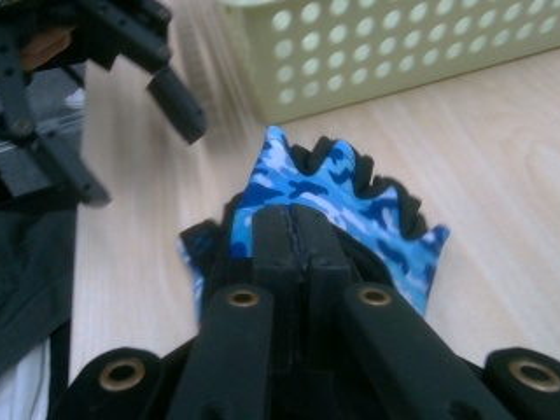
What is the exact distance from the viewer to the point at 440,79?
25.1 cm

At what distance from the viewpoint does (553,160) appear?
0.211 metres

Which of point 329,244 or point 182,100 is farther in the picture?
point 182,100

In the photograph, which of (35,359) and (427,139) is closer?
(427,139)

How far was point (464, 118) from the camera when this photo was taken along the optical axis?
23.4 cm

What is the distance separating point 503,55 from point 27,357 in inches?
14.68

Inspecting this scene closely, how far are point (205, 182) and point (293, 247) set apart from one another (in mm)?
146

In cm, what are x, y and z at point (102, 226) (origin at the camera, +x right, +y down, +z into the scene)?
(-10.1, 0.9, 20.8)

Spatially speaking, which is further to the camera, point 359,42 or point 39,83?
point 39,83

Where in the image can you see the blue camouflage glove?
(335, 205)

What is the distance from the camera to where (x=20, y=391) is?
0.238 metres

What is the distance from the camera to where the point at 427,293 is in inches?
6.58

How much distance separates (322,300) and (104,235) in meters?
0.166

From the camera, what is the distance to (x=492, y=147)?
0.219 metres

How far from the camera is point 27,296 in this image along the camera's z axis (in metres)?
0.276

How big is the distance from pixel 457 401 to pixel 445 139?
201 millimetres

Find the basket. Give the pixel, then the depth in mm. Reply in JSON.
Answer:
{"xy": [420, 53], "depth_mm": 229}

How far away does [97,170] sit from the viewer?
9.22 inches

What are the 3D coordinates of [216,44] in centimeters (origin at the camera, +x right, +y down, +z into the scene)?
(-5.2, -13.5, 30.6)
